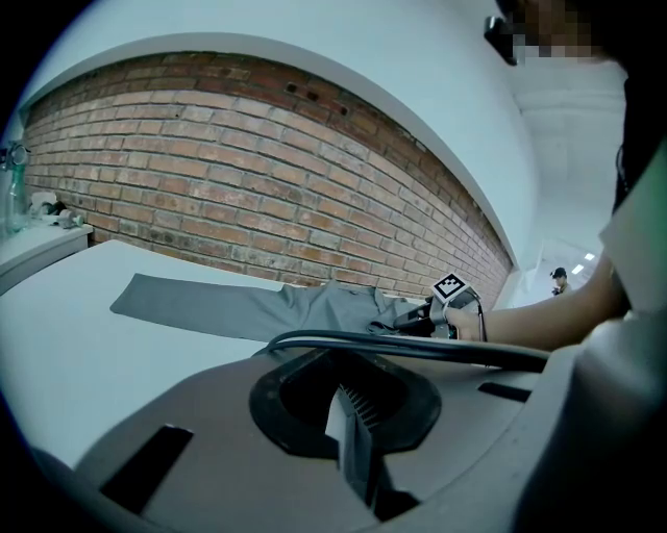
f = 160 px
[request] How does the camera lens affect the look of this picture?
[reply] The wide lens bends straight lines into curves and leaves the corners dark.
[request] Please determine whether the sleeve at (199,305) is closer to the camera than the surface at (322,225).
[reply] Yes.
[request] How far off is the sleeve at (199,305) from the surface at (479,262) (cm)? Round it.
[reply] Estimated: 173cm.
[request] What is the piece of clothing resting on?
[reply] A white table
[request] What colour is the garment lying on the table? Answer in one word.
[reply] Grey
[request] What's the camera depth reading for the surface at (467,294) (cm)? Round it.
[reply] I'd estimate 26cm.
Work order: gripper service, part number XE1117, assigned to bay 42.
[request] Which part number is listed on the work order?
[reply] XE1117
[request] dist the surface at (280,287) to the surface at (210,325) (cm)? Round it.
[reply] I get 24cm.
